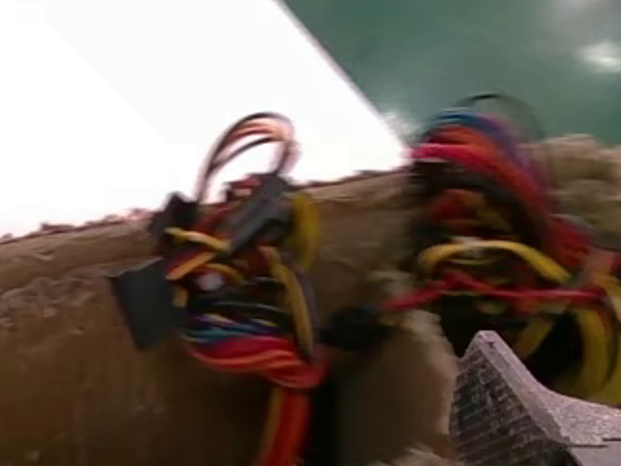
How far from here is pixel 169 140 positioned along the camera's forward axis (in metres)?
0.74

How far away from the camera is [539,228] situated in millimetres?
286

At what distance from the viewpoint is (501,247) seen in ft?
0.93

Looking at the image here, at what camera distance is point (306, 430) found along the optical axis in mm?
314

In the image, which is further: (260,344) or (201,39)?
(201,39)

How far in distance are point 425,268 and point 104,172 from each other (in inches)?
18.21

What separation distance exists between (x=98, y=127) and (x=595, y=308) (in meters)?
0.55

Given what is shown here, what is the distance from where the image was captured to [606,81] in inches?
82.88

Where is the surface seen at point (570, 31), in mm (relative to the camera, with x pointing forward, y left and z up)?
(2255, -607, 483)

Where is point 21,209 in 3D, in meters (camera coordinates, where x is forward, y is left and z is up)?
(0.662, 0.237, 0.021)

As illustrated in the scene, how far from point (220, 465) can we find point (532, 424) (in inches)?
9.69

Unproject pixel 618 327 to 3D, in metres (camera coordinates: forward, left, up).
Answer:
(0.290, -0.095, -0.031)

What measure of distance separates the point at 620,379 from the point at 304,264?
10.6 cm

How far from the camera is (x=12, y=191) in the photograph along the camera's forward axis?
0.68 metres

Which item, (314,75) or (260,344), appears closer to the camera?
(260,344)

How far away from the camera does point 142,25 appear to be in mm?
891

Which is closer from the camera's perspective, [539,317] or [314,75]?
[539,317]

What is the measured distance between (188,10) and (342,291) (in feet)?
2.21

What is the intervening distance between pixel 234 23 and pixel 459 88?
4.033 feet

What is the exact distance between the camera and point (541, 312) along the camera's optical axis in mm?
292

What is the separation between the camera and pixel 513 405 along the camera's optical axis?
133 millimetres
